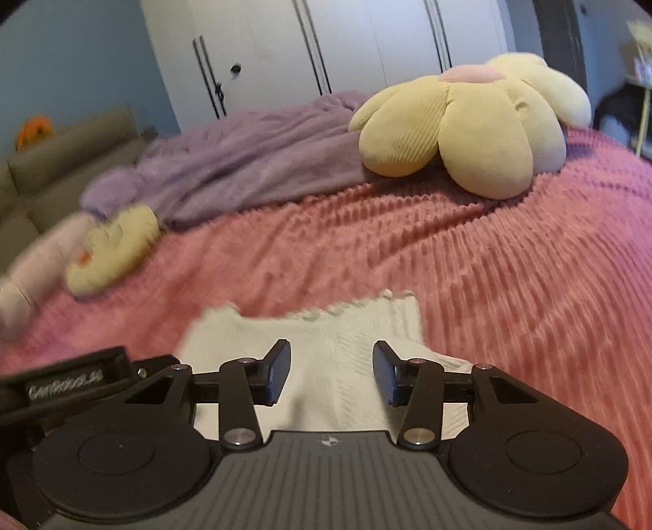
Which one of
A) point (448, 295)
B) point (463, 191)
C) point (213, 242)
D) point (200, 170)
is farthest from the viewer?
point (200, 170)

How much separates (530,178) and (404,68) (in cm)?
168.3

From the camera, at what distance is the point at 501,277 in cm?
26.1

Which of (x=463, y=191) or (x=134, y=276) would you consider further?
(x=134, y=276)

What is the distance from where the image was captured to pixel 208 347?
0.827ft

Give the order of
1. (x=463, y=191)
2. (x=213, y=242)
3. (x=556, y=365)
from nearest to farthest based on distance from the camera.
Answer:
(x=556, y=365), (x=463, y=191), (x=213, y=242)

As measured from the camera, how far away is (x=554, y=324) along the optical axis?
0.200m

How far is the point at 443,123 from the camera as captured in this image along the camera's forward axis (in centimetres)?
38.5

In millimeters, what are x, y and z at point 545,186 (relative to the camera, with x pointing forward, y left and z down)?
(361, -325, -135)

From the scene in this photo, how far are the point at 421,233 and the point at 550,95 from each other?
1.351 ft

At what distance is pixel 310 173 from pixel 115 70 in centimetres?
209.6

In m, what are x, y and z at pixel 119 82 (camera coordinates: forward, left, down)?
(1.417, 1.484, -1.357)

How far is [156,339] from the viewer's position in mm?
330

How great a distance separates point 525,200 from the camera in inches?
14.10

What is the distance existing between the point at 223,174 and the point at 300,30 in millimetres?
1614

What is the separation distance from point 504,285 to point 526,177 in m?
0.222

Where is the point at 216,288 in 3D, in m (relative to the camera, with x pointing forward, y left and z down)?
(0.389, 0.152, 0.017)

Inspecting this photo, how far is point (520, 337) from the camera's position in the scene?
20.6 cm

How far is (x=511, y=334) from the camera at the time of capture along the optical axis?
212mm

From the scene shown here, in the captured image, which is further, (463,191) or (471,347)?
(463,191)

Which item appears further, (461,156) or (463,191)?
(463,191)

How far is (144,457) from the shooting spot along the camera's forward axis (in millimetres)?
43

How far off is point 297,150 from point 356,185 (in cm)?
16.8
